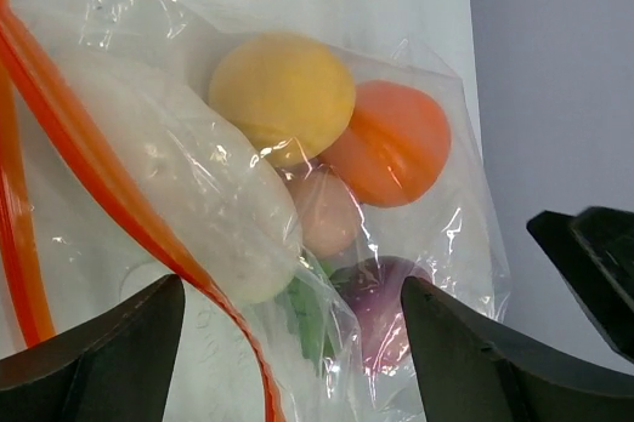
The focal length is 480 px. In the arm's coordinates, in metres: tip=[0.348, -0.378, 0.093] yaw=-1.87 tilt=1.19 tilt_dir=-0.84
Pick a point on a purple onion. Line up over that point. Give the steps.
Purple onion: at (368, 285)
Going straight down, the gripper lands at: (218, 285)
Gap right in the image ≈ 0.125 m
Gap up in the image ≈ -0.005 m
Image right, in the arm's axes = (cos(yaw), sin(yaw)) = (cos(-1.87), sin(-1.87)) = (-0.295, -0.956)
Image up, in the arm's axes = (-sin(yaw), cos(yaw)) = (0.956, -0.295)
Move = gap right * image right + gap up * image up = 0.125 * (-0.295, -0.956) + (-0.005) * (0.956, -0.295) = (-0.042, -0.118) m
Target = tip + move = (0.348, -0.378) + (-0.042, -0.118) = (0.306, -0.496) m
Length of the move = sqrt((-0.042)^2 + (-0.118)^2) = 0.125 m
Already lined up (within 0.02 m)? 0.125 >= 0.02, so no
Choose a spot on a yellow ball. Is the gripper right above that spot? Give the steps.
Yellow ball: at (282, 86)
Going straight down, the gripper lands at: (218, 285)
Gap right in the image ≈ 0.035 m
Gap up in the image ≈ 0.084 m
Image right, in the arm's axes = (cos(yaw), sin(yaw)) = (cos(-1.87), sin(-1.87)) = (-0.295, -0.956)
Image up, in the arm's axes = (-sin(yaw), cos(yaw)) = (0.956, -0.295)
Move = gap right * image right + gap up * image up = 0.035 * (-0.295, -0.956) + 0.084 * (0.956, -0.295) = (0.070, -0.058) m
Target = tip + move = (0.348, -0.378) + (0.070, -0.058) = (0.418, -0.436) m
Length of the move = sqrt(0.070^2 + (-0.058)^2) = 0.091 m
Lined up (within 0.02 m)? 0.091 >= 0.02, so no
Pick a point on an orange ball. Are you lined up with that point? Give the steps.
Orange ball: at (390, 155)
Going straight down, the gripper lands at: (218, 285)
Gap right in the image ≈ 0.110 m
Gap up in the image ≈ 0.065 m
Image right, in the arm's axes = (cos(yaw), sin(yaw)) = (cos(-1.87), sin(-1.87)) = (-0.295, -0.956)
Image up, in the arm's axes = (-sin(yaw), cos(yaw)) = (0.956, -0.295)
Move = gap right * image right + gap up * image up = 0.110 * (-0.295, -0.956) + 0.065 * (0.956, -0.295) = (0.030, -0.124) m
Target = tip + move = (0.348, -0.378) + (0.030, -0.124) = (0.378, -0.502) m
Length of the move = sqrt(0.030^2 + (-0.124)^2) = 0.128 m
Lined up (within 0.02 m)? 0.128 >= 0.02, so no
